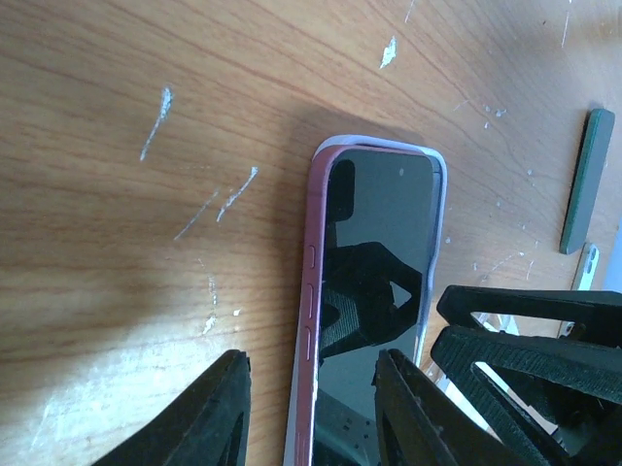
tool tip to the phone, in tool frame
Approximately 22 mm to the right, 30 mm up and 55 mm forward.
